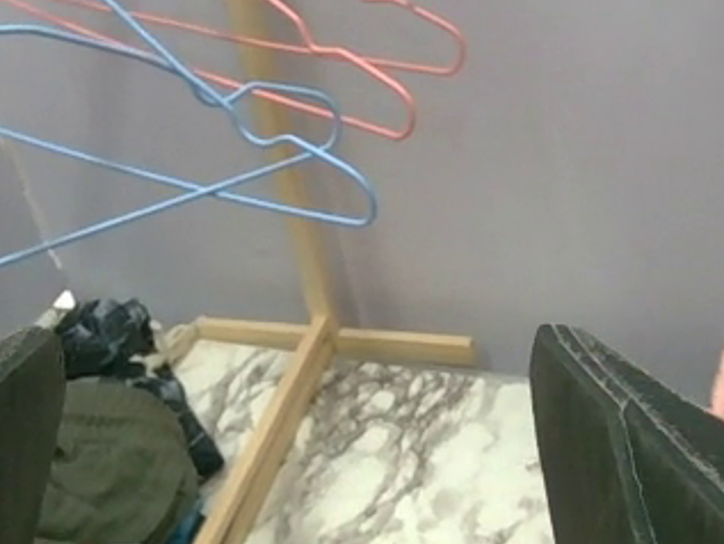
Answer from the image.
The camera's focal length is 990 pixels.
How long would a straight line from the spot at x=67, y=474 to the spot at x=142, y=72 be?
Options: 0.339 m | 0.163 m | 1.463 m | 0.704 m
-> 0.339 m
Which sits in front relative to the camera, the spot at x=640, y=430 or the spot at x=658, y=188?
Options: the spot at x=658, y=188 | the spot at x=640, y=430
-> the spot at x=640, y=430
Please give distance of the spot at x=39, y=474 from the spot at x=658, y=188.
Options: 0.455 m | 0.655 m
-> 0.655 m
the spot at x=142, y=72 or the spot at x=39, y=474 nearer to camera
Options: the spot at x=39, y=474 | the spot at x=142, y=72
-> the spot at x=39, y=474
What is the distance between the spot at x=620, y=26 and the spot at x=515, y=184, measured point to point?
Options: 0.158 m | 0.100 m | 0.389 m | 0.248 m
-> 0.158 m
